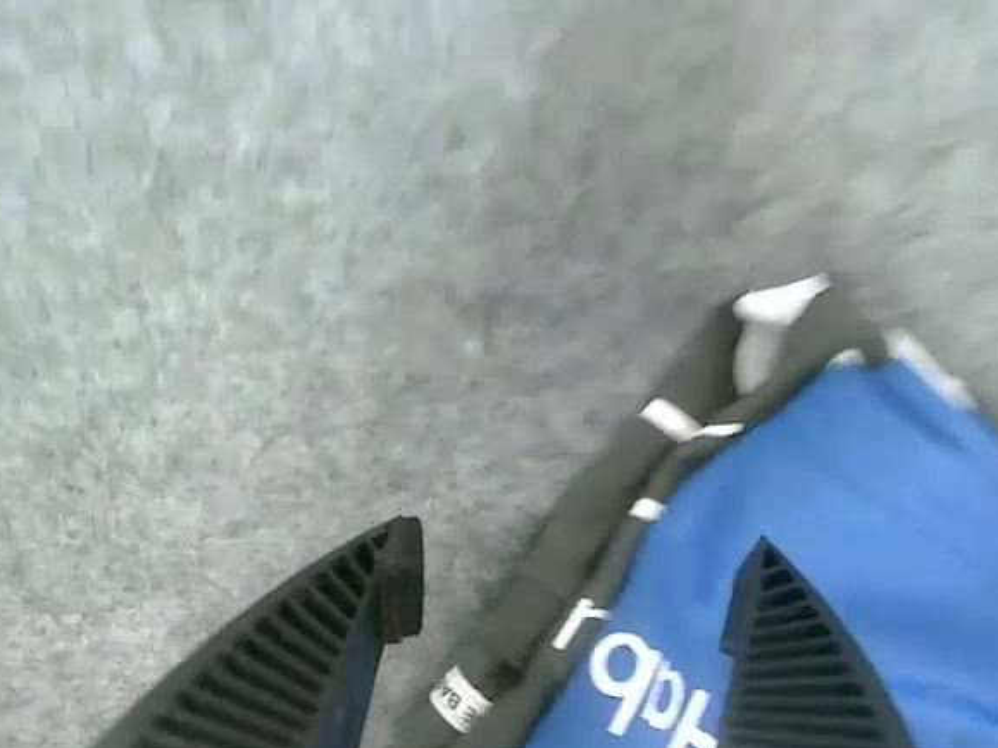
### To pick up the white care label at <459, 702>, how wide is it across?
12 mm

